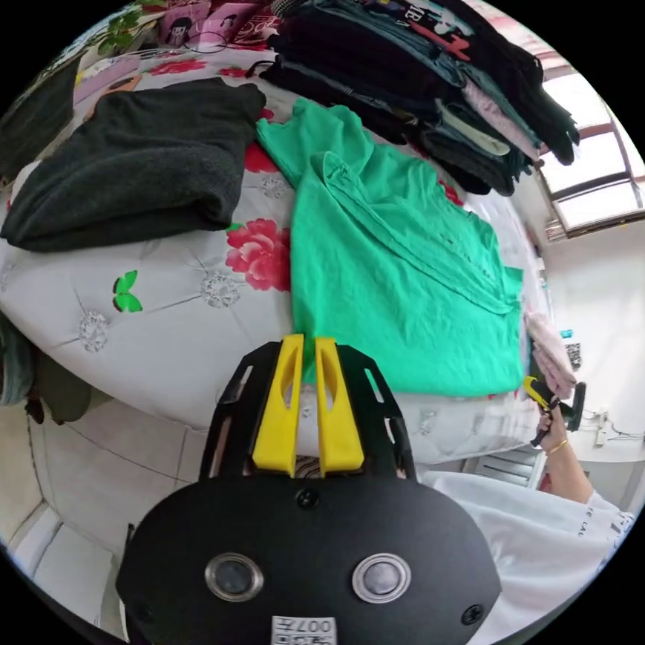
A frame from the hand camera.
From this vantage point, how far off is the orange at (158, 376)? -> There isn't an orange in this view.
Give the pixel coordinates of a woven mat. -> I can't answer that: there isn't a woven mat in the photo.
Distance, point (386, 243) to the bed at (169, 323)? -> 28.1 cm
